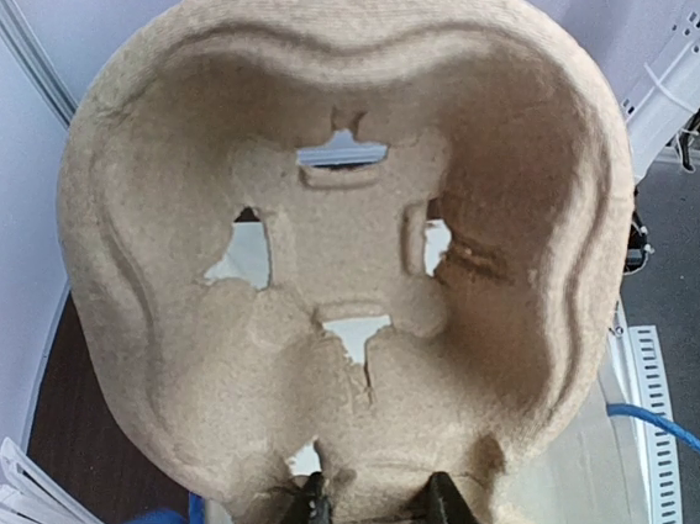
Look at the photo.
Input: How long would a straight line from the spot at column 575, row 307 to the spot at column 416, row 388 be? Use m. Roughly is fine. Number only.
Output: 0.04
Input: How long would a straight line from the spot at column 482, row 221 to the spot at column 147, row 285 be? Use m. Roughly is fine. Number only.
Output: 0.07
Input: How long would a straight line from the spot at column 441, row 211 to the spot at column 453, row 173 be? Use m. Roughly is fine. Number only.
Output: 0.01
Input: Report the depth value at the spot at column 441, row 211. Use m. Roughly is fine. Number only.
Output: 0.10
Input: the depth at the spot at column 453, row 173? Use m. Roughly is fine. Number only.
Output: 0.09
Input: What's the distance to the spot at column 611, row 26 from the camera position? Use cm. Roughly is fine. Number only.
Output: 43
